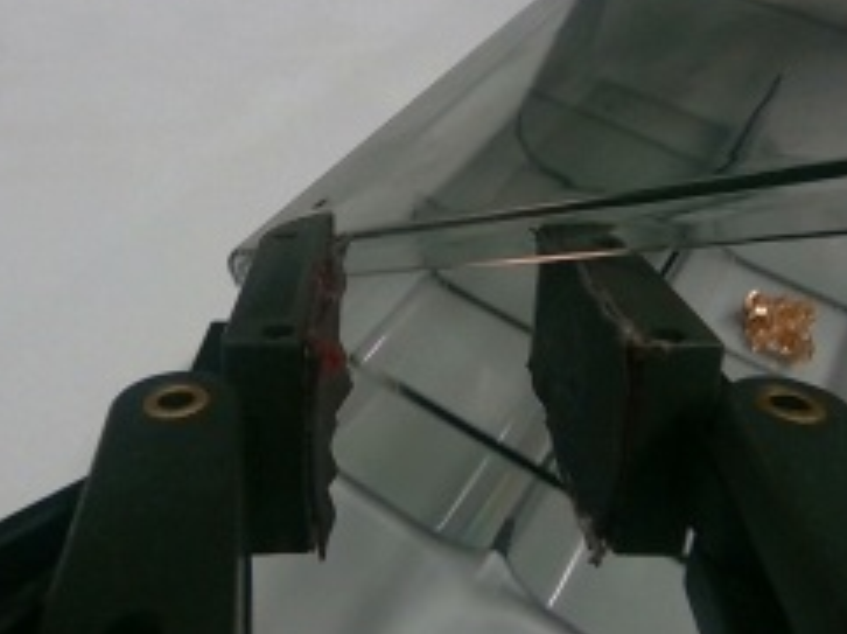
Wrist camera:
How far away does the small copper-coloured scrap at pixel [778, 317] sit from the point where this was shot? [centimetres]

19.4

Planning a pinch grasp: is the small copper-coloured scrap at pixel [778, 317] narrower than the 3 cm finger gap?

Yes.

